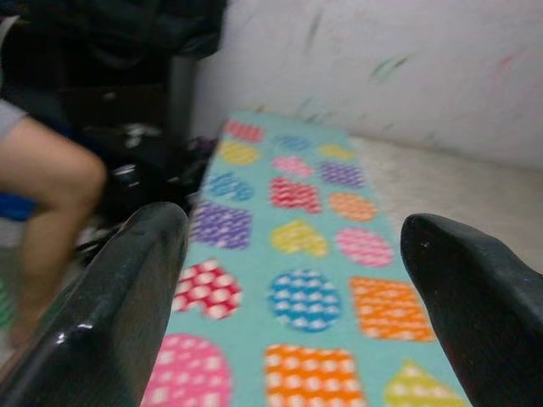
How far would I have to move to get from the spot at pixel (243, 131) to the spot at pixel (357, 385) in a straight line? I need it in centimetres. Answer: I get 87.3 centimetres.
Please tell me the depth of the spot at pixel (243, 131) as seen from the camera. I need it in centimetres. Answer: About 117.0 centimetres from the camera.
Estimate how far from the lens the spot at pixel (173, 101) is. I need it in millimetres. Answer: Looks like 998 millimetres.
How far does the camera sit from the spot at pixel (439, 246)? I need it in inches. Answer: Approximately 3.3 inches.
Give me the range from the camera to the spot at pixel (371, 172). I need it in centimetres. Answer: Around 113.7 centimetres.
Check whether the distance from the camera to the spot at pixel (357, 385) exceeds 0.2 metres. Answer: yes
